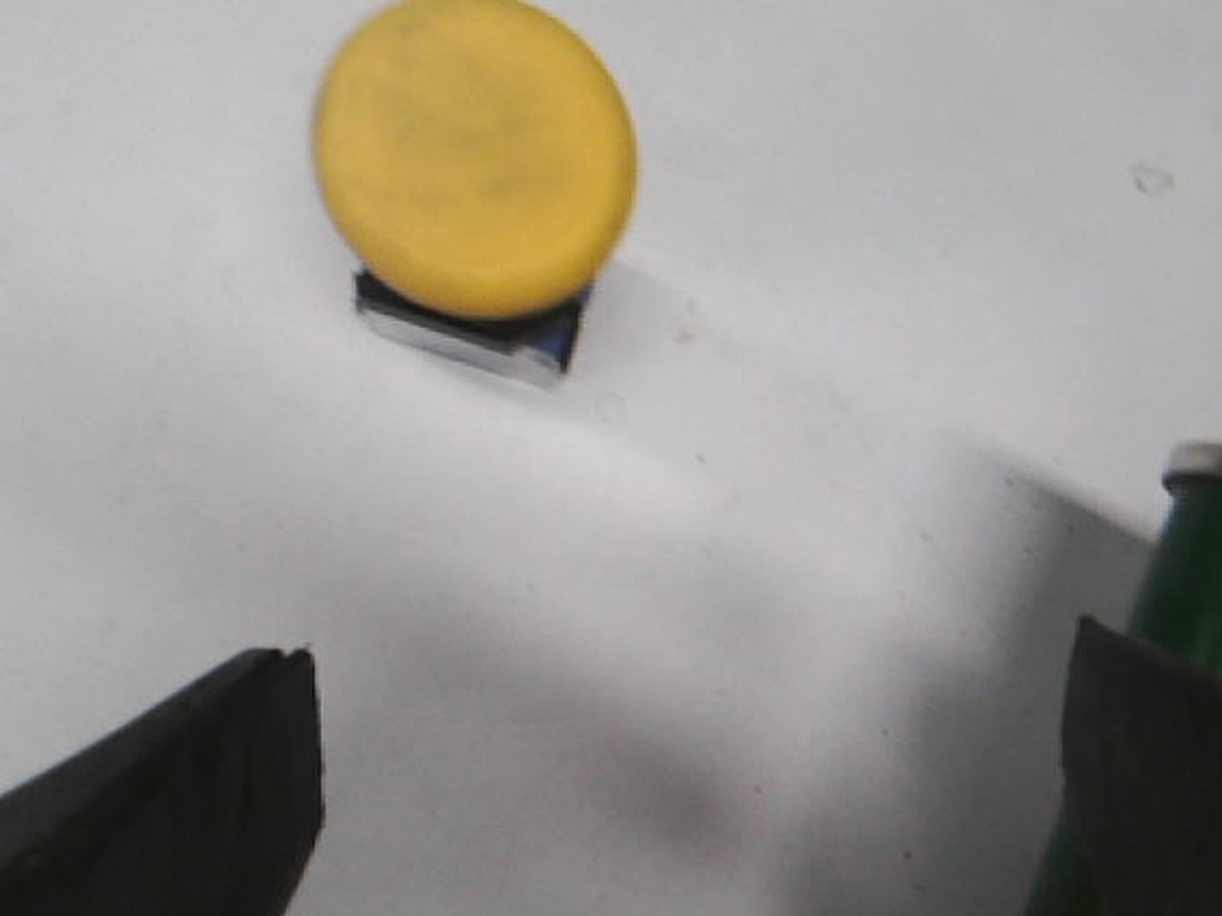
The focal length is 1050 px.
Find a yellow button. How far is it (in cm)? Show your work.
Location: (477, 149)
Edge pixels: (315, 159), (634, 159)
Span in the image = 634 - 315 = 319 px
Actual span: about 3.8 cm
Distance = focal length * actual span / span in the image = 1050 * 3.8 / 319 = 12.5 cm
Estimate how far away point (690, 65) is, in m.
0.21
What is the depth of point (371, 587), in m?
0.19
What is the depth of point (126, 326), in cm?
18.9
